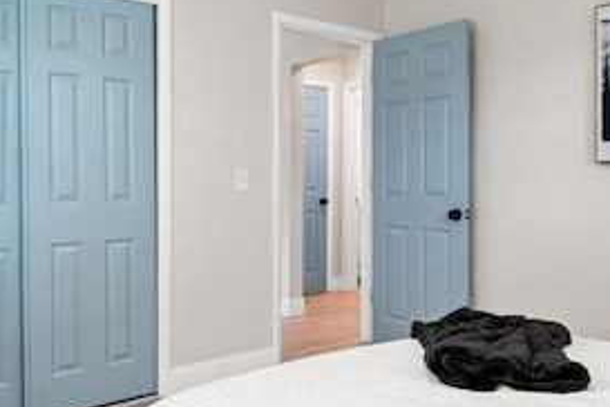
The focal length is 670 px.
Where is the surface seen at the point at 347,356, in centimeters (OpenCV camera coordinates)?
(12, 43, 190)

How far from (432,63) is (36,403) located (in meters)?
2.75

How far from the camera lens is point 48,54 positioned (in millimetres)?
3067

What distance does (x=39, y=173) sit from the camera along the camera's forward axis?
3.05 m

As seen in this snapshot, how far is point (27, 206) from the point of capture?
3.03m

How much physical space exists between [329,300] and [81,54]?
3.66m

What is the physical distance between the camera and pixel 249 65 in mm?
3728

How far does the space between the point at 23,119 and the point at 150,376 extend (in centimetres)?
141

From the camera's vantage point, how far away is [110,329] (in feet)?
10.9

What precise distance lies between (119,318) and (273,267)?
0.94 metres

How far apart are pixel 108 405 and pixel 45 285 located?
27.1 inches

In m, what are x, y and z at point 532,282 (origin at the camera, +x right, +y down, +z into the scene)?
(1.22, 0.42, 3.58)

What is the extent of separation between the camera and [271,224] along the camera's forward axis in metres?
3.89

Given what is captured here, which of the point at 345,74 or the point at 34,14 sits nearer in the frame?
the point at 34,14

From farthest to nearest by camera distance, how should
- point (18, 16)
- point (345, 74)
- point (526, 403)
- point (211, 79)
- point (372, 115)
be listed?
point (345, 74)
point (372, 115)
point (211, 79)
point (18, 16)
point (526, 403)

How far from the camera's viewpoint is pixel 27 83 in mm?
3005

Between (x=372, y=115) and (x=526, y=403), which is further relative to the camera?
(x=372, y=115)

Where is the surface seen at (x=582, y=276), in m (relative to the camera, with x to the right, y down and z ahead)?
(1.40, 0.36, 3.37)

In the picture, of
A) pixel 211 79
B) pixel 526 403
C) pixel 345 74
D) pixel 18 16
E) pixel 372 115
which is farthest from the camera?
pixel 345 74

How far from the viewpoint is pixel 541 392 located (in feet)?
5.22

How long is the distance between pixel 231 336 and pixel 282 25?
179 cm

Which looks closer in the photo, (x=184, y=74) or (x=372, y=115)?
(x=184, y=74)

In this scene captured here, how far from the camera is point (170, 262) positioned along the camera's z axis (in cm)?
348
